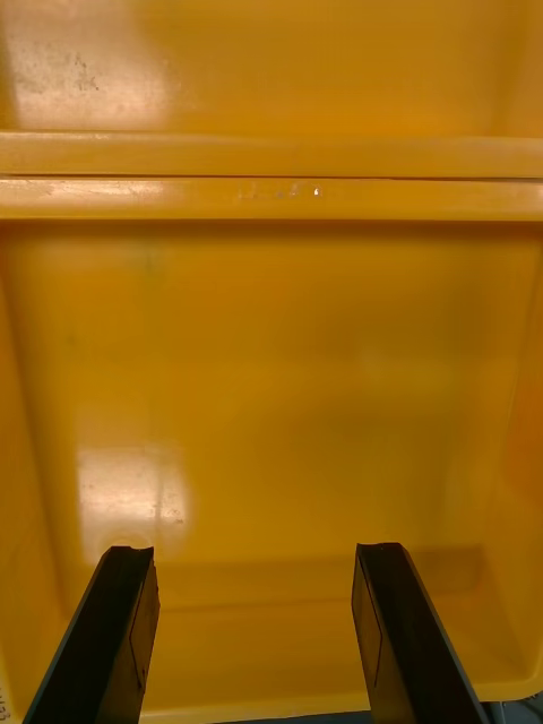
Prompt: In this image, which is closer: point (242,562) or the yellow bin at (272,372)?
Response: The yellow bin at (272,372).

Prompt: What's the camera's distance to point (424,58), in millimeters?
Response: Approximately 217 mm.

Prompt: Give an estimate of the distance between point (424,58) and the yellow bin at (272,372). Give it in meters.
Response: Approximately 0.18 m.

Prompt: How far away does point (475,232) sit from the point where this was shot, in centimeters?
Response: Approximately 25 cm.

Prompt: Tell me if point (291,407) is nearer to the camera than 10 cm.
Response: No.

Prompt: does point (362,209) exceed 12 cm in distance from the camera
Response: Yes.

